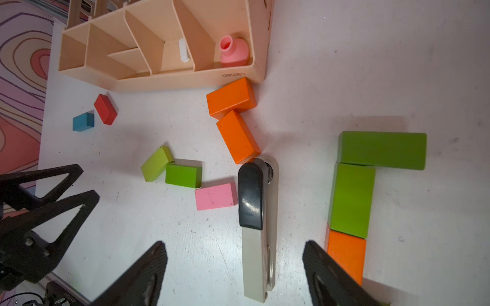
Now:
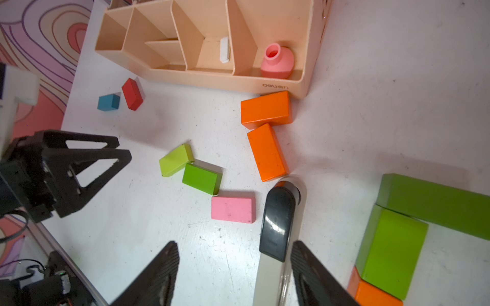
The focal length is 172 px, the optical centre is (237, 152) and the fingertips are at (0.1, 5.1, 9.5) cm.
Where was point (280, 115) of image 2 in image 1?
[242, 100]
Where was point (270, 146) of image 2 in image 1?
[238, 130]
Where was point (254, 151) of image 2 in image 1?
[225, 138]
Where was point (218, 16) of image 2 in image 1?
[171, 19]
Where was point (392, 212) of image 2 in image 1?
[348, 165]
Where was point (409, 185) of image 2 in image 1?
[357, 138]
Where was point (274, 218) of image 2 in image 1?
[246, 191]
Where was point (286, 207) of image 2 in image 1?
[255, 179]
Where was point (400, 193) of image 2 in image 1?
[352, 146]
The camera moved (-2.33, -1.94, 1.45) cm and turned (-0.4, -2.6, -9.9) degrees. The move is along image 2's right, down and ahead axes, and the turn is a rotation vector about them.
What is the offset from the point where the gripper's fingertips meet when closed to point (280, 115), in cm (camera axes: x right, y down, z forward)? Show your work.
Same point in image 1: (242, 100)
Lens distortion: small
With the camera's turn undone = (242, 100) rotated by (0.4, 2.6, 9.9) degrees = (259, 101)
Disparity in x = 259 − 280 = -21 px
Pixels from centre = 259 − 237 = 22 px
Depth = (focal length × move right − pixels from centre × move ahead) / disparity = (172 × (-2.33) − 22 × 1.45) / (-21) = (-400.76 − 31.9) / (-21) = -432.66 / (-21) = 20.6 cm
Right of the camera ≈ 5.1 cm
Down from the camera ≈ -4.1 cm
Offset = (right, down, depth) − fingertips = (5.1, -4.1, 20.6) − (0.1, 5.1, 9.5) = (5.0, -9.2, 11.1) cm
Would closing now pinch that exact spot? no
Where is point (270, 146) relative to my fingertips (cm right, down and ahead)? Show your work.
Same point in image 1: (238, 130)
Lens distortion: small
With the camera's turn undone = (238, 130) rotated by (0.4, 2.6, 9.9) degrees = (250, 130)
Disparity in x = 250 − 270 = -20 px
Pixels from centre = 250 − 237 = 13 px
Depth = (focal length × move right − pixels from centre × move ahead) / disparity = (172 × (-2.33) − 13 × 1.45) / (-20) = (-400.76 − 18.85) / (-20) = -419.61 / (-20) = 21.0 cm
Right of the camera = (x − centre x) × depth / focal length = (270 − 237) × 21.0 / 172 = 4.0 cm
Down from the camera = (y − centre y) × depth / focal length = (146 − 152) × 21.0 / 172 = -0.7 cm
Offset = (right, down, depth) − fingertips = (4.0, -0.7, 21.0) − (0.1, 5.1, 9.5) = (3.9, -5.8, 11.5) cm
Would closing now pinch that exact spot? no
